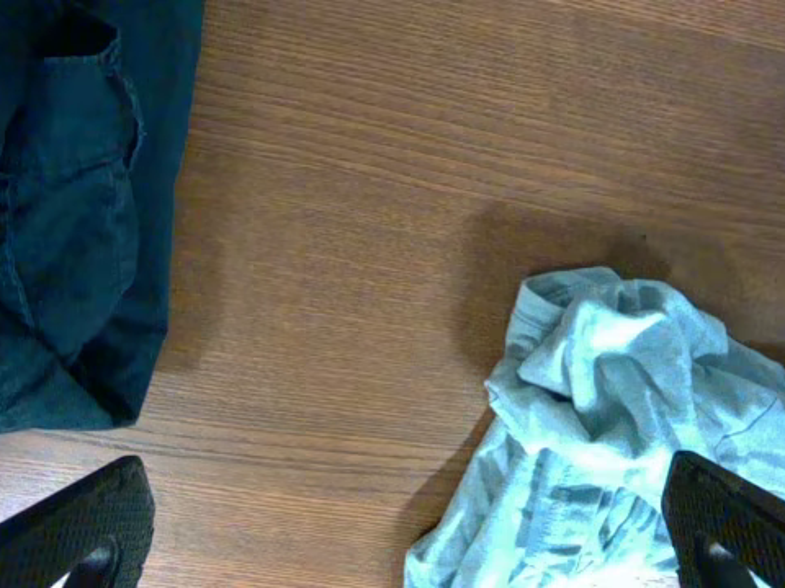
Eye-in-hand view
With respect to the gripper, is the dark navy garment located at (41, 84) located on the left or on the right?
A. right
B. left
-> B.
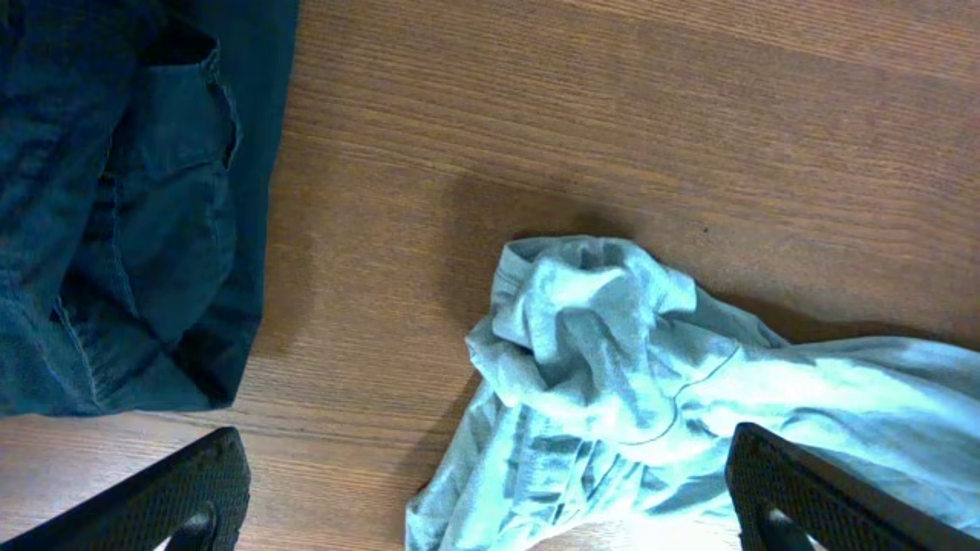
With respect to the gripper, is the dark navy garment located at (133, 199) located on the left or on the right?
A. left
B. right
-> A.
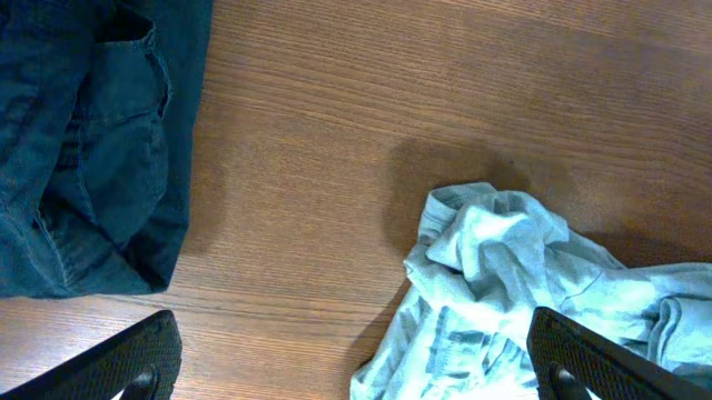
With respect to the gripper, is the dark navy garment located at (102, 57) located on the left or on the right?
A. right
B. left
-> B.
